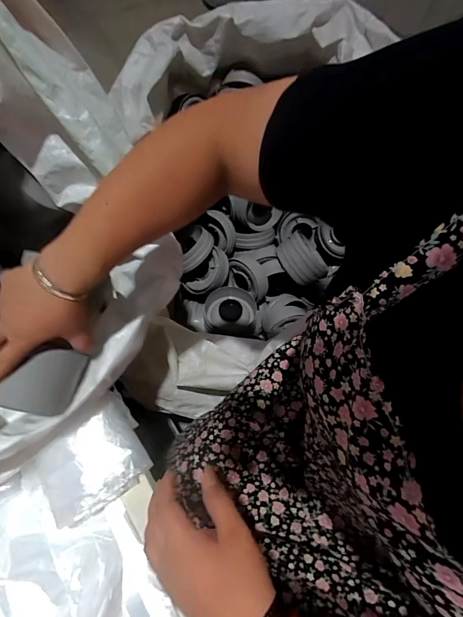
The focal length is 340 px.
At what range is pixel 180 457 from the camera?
0.512 meters

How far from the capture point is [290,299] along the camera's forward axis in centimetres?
109.8

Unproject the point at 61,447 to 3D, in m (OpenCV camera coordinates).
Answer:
(-0.230, 0.189, 0.462)

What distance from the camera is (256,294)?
3.423ft

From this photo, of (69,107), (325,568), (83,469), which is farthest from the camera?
(83,469)

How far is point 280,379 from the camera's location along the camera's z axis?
0.496 meters

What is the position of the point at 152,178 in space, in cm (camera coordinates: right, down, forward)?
(-7.3, -11.9, 31.2)

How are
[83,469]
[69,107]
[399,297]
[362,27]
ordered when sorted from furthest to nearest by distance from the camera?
[362,27] > [83,469] > [69,107] > [399,297]

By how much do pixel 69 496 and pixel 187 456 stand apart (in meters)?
0.159

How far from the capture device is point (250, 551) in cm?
26.4

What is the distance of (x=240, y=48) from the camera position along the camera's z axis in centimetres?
106.7

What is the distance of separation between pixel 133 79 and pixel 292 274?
75.4 centimetres

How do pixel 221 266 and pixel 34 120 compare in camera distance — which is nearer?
pixel 34 120

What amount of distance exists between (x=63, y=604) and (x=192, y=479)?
0.693 ft

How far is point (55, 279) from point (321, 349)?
258 millimetres

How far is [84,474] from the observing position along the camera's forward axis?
44.8 cm

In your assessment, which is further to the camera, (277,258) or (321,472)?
(277,258)

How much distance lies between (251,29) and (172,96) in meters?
0.349

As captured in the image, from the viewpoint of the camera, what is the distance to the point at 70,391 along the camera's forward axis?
0.433 m

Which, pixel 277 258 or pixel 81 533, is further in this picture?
pixel 277 258

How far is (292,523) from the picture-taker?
0.468 m

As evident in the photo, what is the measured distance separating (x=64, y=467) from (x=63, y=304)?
0.245 meters

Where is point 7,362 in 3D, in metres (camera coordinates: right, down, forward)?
(-0.237, 0.057, 0.361)
